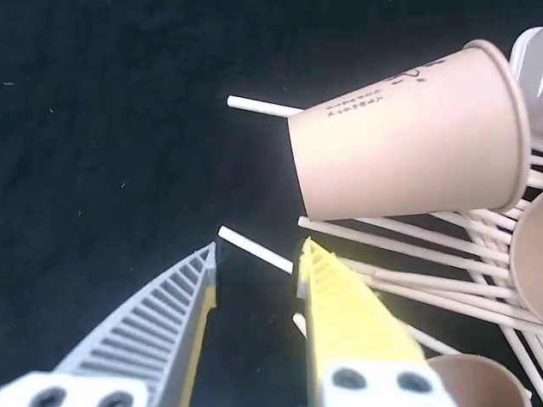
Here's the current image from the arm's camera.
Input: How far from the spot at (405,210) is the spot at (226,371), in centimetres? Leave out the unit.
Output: 12.3
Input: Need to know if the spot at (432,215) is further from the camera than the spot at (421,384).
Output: yes
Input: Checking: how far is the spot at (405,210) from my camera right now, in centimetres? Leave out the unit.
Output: 17.5
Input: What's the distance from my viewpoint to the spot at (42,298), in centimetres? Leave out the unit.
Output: 20.3
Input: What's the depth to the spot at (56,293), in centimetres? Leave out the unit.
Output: 20.4
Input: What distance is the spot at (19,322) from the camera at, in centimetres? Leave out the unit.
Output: 20.1
